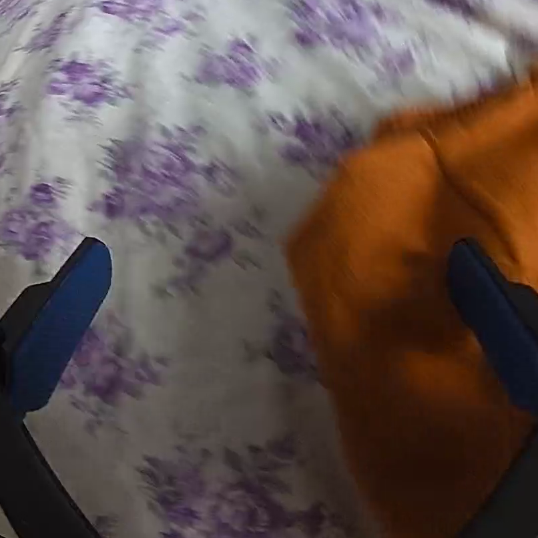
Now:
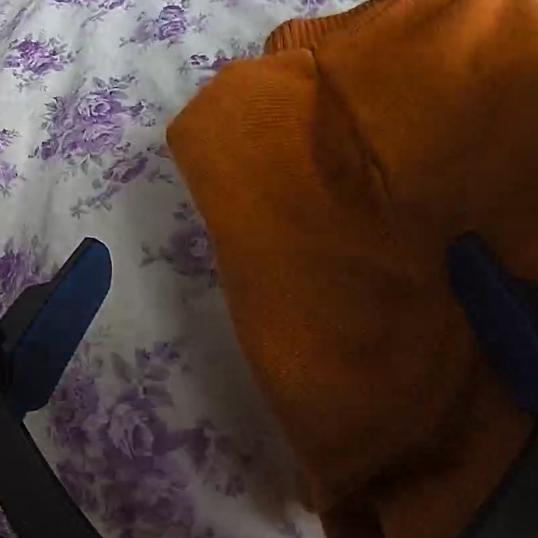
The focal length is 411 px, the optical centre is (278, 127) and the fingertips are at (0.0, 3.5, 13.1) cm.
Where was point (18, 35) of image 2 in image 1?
[61, 52]
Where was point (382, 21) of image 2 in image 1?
[495, 124]
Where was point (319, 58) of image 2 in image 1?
[440, 155]
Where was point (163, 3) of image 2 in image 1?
[229, 37]
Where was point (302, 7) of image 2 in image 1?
[383, 70]
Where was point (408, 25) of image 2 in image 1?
[518, 130]
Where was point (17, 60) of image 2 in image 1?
[64, 85]
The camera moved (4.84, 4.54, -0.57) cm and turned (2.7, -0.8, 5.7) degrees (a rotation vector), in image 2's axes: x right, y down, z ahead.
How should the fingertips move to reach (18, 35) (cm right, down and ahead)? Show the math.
Match in image 1: (61, 52)
Lens distortion: too large to triangulate
Estimated depth ≈ 26.9 cm
Right of the camera ≈ -20.4 cm
Down from the camera ≈ -7.2 cm
From the fingertips = (right, down, depth) - fingertips = (-20.4, -7.2, 26.9) - (0.0, 3.5, 13.1) = (-20.4, -10.7, 13.8) cm
Would the fingertips close on that exact spot? no
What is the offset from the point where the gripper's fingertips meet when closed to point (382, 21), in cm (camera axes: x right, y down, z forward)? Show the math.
Match in image 1: (495, 124)
Lens distortion: too large to triangulate
Estimated depth ≈ 15.0 cm
Right of the camera ≈ 4.0 cm
Down from the camera ≈ -4.1 cm
From the fingertips = (right, down, depth) - fingertips = (4.0, -4.1, 15.0) - (0.0, 3.5, 13.1) = (4.0, -7.6, 1.9) cm
Would the fingertips close on that exact spot? no
